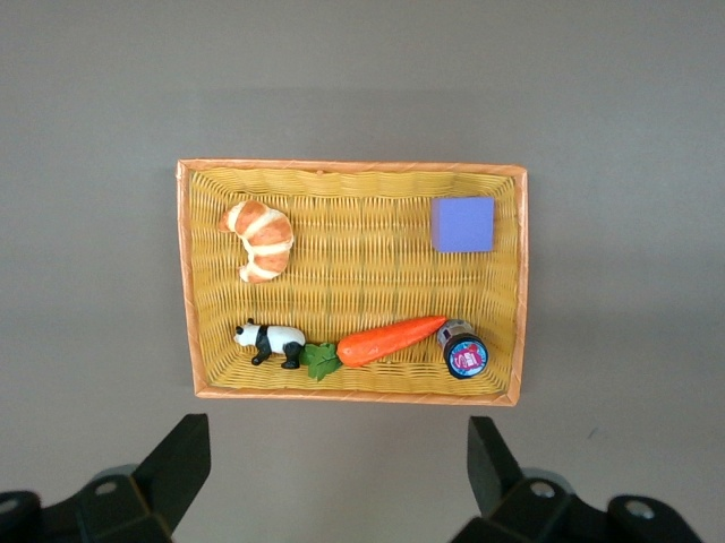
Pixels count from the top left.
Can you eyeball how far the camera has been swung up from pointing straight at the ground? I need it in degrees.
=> 8°
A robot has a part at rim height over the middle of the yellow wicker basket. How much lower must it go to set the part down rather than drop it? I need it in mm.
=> 63 mm
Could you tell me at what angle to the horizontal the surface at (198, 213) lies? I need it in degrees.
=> 67°
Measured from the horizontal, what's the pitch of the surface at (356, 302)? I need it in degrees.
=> 0°
